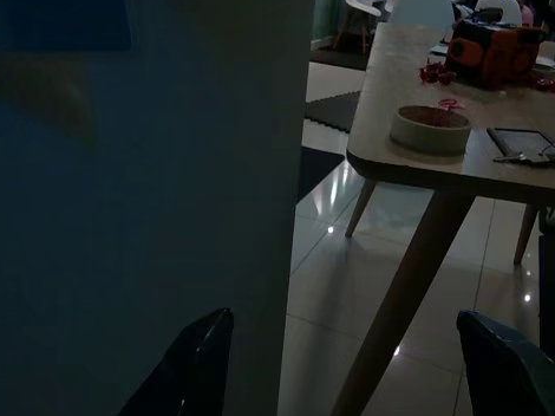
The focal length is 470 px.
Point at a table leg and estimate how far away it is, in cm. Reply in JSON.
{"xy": [446, 210], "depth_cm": 52.9}
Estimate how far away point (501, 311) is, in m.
1.37
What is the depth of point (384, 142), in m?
0.51
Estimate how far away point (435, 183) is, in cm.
48.1
